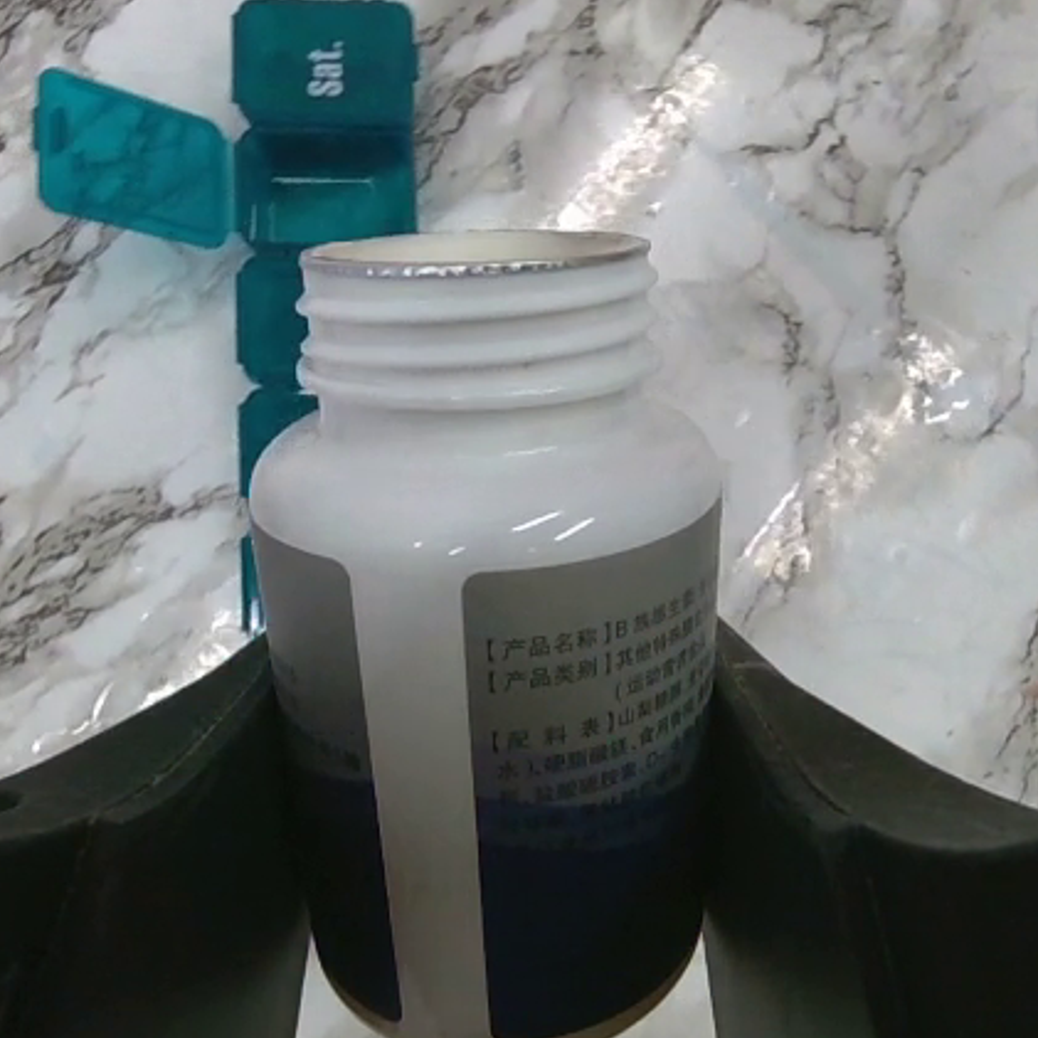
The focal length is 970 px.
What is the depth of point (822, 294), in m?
0.251
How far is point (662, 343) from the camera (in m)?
0.244
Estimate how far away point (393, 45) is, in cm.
21.3
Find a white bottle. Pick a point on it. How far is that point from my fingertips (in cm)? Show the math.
Where the fingertips would meet: pixel (512, 631), depth ≈ 14.9 cm
White bottle: pixel (484, 533), depth ≈ 8.2 cm
Ahead = object depth − fingertip depth = 8.2 − 14.9 = -6.7 cm
Right of the fingertips ≈ 0.0 cm
Down from the fingertips ≈ -1.7 cm
Total distance = √(ahead² + right² + down²) = √((-6.7)² + 0.0² + (-1.7)²) = 6.9 cm
